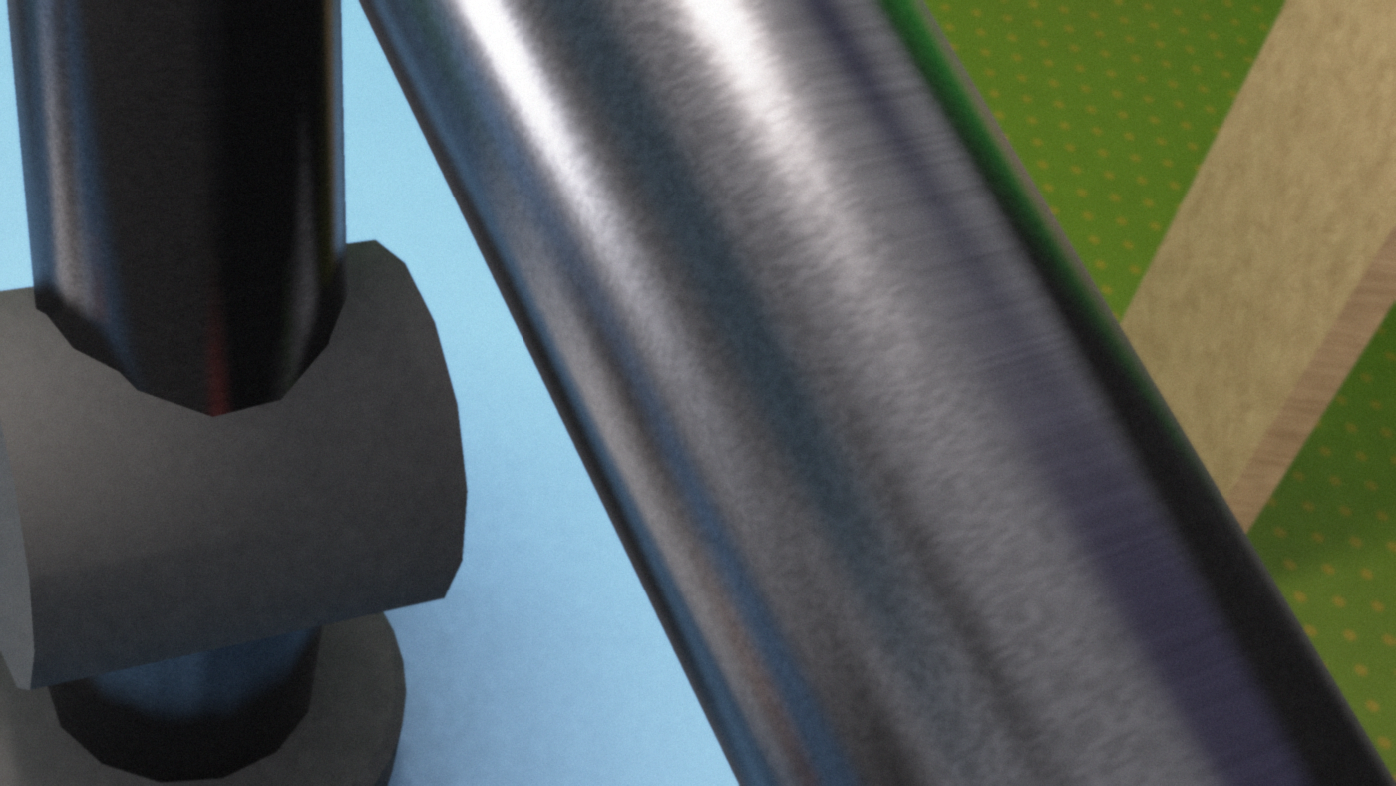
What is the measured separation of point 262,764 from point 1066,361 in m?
0.394

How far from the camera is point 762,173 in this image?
278 millimetres

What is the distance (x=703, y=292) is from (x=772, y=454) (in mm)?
24

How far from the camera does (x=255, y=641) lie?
560 mm

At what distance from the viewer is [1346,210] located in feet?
5.337

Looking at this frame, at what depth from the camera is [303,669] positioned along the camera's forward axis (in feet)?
1.954

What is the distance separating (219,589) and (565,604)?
0.707 ft

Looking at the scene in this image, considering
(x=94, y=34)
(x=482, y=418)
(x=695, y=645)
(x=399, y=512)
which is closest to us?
(x=695, y=645)

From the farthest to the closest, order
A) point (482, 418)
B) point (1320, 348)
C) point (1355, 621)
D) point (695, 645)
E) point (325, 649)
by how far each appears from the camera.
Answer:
point (1355, 621)
point (1320, 348)
point (482, 418)
point (325, 649)
point (695, 645)

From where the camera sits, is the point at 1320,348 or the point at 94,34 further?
the point at 1320,348

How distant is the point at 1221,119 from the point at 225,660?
2.089m

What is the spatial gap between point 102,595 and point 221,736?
0.097 meters

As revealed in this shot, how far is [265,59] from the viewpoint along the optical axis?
0.476 metres

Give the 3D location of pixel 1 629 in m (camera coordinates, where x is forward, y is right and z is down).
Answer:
(0.548, -0.185, 0.063)

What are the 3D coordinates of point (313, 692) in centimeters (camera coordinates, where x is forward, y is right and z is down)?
(62.7, -11.7, 9.1)

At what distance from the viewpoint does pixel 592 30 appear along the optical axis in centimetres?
28.9

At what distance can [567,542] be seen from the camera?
0.738 metres

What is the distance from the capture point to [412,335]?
1.753ft

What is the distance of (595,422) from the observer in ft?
0.957

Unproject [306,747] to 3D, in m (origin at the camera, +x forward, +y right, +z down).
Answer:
(0.613, -0.116, 0.105)

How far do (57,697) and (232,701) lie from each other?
0.196 ft

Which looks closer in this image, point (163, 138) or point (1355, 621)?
point (163, 138)
